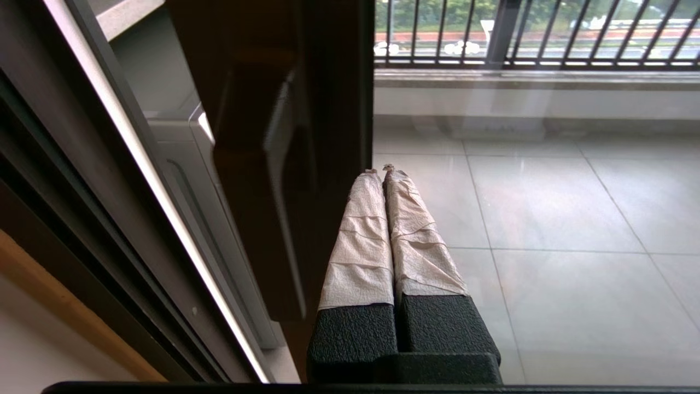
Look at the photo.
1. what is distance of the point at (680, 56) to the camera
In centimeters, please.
189 cm.
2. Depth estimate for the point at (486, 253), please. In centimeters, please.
144 cm.
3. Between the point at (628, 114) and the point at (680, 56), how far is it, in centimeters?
40 cm.
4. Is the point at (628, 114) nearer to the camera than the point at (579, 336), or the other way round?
The point at (579, 336).
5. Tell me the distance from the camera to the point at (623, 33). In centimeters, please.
187 cm.
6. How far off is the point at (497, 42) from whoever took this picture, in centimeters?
200 cm.
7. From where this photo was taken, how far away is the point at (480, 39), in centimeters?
202 cm.
